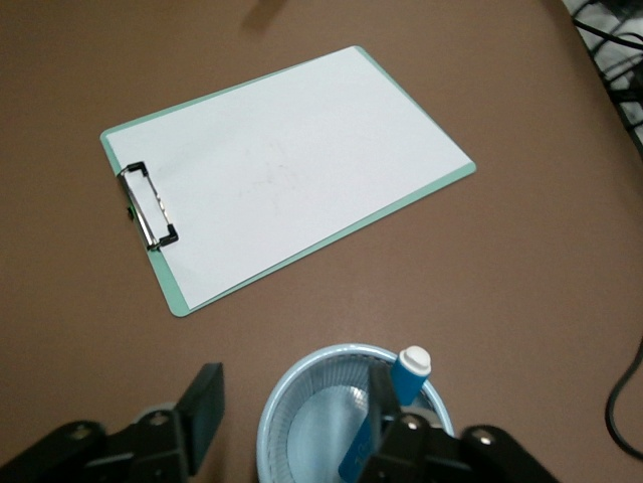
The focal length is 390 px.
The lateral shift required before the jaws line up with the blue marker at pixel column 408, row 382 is 1.8 inches right.
